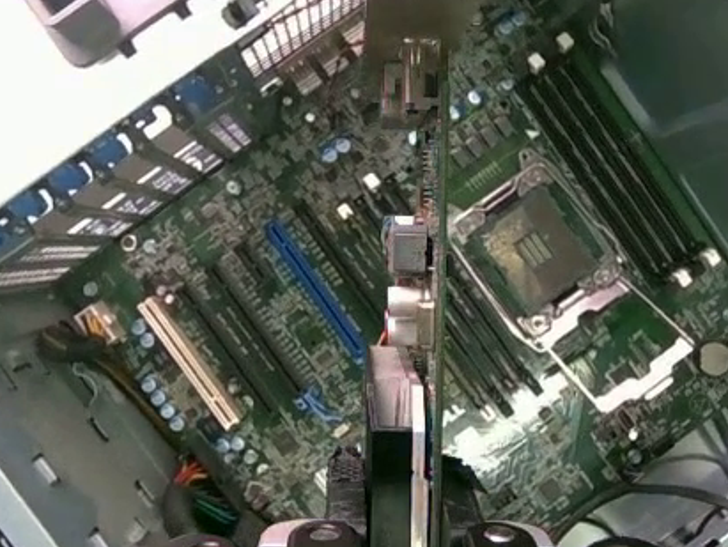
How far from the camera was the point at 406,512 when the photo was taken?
13.1cm

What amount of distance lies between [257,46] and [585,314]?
231mm

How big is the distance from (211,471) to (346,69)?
234 mm

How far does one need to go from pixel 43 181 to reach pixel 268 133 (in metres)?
0.144

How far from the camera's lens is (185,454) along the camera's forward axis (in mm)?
380

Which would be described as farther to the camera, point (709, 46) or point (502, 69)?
point (502, 69)

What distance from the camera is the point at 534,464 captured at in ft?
1.338

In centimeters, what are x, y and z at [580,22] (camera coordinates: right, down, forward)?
(12.0, -14.0, 38.6)

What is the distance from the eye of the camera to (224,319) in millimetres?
401

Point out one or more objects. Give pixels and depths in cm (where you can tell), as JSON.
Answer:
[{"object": "motherboard", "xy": [227, 241], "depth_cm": 40.0}, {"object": "gpu", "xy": [402, 367]}]

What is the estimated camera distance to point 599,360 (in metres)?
0.406

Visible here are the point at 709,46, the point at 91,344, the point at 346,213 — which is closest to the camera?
the point at 709,46

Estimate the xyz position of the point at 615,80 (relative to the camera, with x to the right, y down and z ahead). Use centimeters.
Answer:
(14.4, -11.1, 39.8)

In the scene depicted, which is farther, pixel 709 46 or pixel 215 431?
pixel 215 431

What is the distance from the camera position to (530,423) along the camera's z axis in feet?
1.333

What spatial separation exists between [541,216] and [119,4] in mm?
277

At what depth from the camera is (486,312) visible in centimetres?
40.4

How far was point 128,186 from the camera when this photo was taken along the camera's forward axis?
0.318m
